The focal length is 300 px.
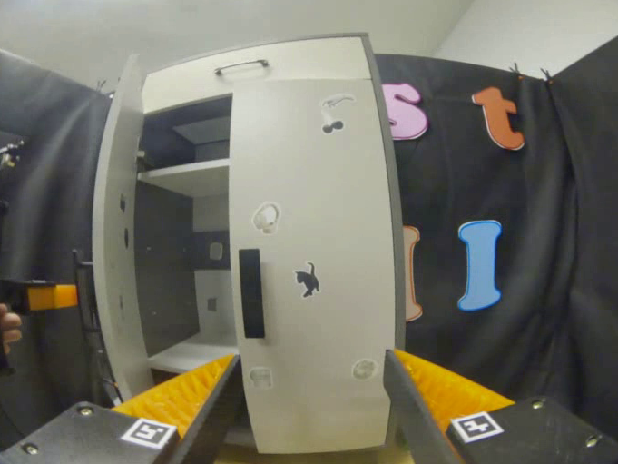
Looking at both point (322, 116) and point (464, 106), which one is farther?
point (464, 106)

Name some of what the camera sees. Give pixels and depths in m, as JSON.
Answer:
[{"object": "black handle", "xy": [251, 293], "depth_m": 0.415}, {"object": "white cabinet", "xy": [270, 71], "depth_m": 0.510}]

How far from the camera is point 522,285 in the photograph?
787mm

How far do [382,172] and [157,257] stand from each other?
0.51m

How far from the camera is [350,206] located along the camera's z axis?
1.464 feet

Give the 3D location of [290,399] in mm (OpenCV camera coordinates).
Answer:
(-30, 319, 412)

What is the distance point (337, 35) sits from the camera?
519mm

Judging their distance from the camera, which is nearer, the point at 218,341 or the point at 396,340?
the point at 396,340

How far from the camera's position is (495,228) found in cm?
80.7

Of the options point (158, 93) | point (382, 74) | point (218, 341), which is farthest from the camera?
point (382, 74)

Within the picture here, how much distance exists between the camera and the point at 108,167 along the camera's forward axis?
1.168 ft

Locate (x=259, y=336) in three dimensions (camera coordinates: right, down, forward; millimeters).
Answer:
(-74, 178, 408)

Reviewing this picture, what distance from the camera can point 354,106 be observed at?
46.4 cm

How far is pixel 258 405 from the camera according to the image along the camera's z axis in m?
0.41

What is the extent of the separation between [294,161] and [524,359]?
3.627 ft

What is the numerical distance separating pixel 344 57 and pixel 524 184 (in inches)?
30.45

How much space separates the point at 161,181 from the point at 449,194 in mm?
797

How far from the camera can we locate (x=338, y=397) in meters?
0.41
